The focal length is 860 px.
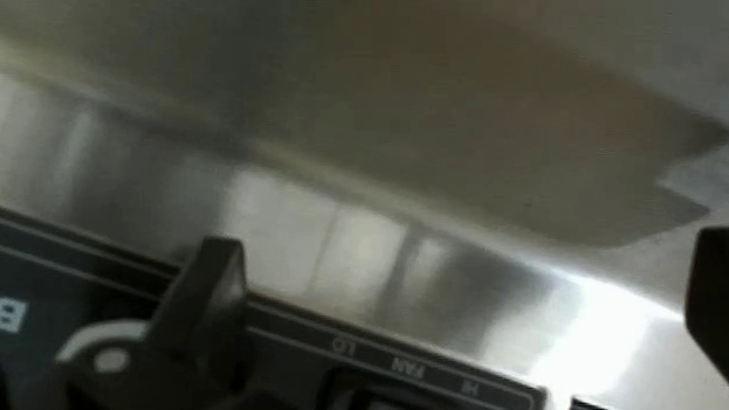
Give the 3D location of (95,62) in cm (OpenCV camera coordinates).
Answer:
(-4.8, -2.6, 15.0)

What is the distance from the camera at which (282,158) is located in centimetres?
16.5

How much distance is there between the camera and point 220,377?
145mm

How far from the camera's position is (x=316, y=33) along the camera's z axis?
0.13 metres

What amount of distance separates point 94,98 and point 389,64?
0.06 m

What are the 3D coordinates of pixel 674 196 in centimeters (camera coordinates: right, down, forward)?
(5.6, -0.2, 16.0)

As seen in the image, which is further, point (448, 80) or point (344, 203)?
point (344, 203)

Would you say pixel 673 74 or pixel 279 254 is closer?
pixel 673 74

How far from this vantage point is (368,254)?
17.1cm

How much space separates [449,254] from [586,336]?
3.7cm

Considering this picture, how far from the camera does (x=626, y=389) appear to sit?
0.633 feet

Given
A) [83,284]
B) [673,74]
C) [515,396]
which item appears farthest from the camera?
[515,396]

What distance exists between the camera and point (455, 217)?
17.7 centimetres

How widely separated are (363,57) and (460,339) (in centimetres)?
6.8

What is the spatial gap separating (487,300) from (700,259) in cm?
4.2

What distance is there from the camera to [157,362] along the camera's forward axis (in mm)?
111

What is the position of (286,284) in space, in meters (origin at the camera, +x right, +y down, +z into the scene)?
(-0.015, 0.015, 0.165)

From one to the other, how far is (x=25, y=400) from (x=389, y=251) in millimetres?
86

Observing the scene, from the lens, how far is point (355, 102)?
5.87 inches

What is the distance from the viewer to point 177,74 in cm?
15.0

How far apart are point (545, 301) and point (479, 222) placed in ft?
0.08

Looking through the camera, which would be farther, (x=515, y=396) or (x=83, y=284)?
(x=515, y=396)

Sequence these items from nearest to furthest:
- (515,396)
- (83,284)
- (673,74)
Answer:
(673,74)
(83,284)
(515,396)
